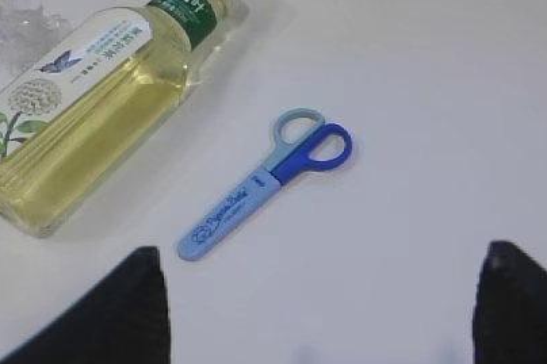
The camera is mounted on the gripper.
Straight-line range from the fingertips to the bottle at <94, 114>: 28 cm.
